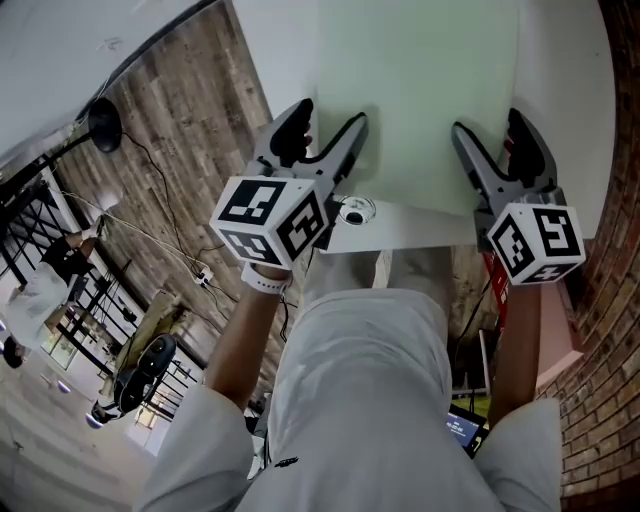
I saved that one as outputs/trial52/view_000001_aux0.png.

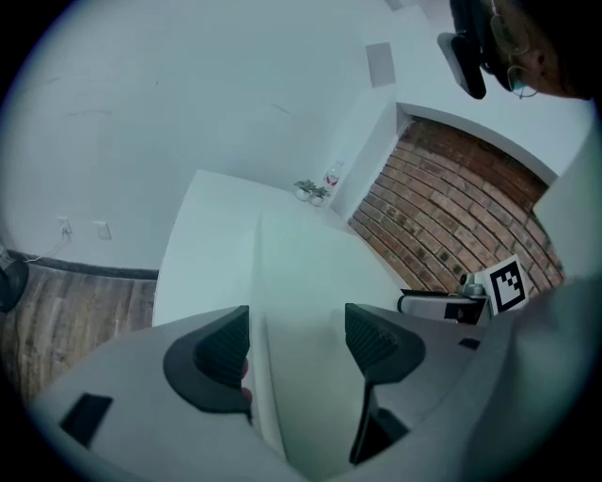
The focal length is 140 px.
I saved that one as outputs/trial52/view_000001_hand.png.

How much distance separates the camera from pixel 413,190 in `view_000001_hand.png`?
552 mm

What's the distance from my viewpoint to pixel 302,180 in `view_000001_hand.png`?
681 mm

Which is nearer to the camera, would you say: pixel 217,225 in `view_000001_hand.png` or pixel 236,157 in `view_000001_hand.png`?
pixel 217,225 in `view_000001_hand.png`

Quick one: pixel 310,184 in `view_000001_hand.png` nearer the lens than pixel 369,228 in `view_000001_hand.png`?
yes

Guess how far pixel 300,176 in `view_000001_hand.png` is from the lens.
666 mm

